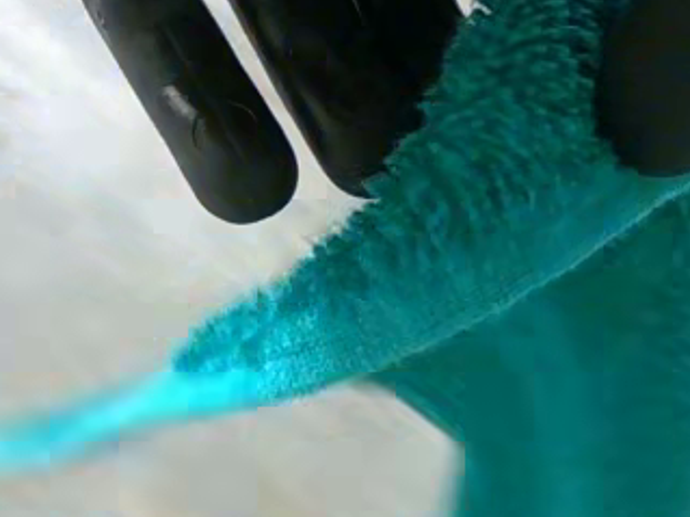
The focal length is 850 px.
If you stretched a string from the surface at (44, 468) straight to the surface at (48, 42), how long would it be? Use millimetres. Best guess: 339 mm.
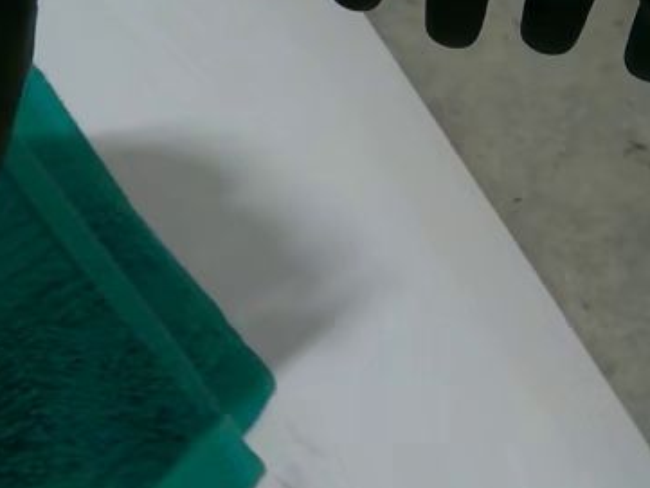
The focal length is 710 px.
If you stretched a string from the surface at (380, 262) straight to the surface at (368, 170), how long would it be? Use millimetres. Best guess: 70 mm.
